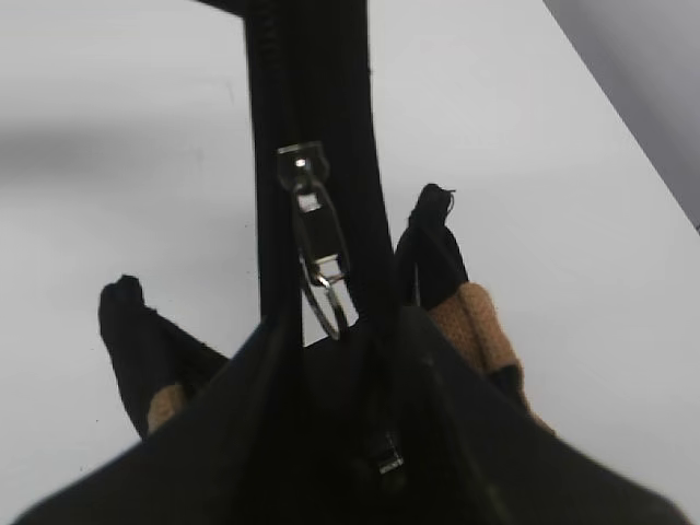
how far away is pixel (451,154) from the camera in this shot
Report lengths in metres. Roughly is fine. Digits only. 0.44
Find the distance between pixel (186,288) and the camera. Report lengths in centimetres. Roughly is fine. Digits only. 36
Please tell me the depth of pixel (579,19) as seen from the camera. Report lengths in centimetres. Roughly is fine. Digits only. 63
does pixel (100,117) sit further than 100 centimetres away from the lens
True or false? False
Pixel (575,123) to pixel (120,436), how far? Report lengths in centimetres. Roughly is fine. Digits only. 42
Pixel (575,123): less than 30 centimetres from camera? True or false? False
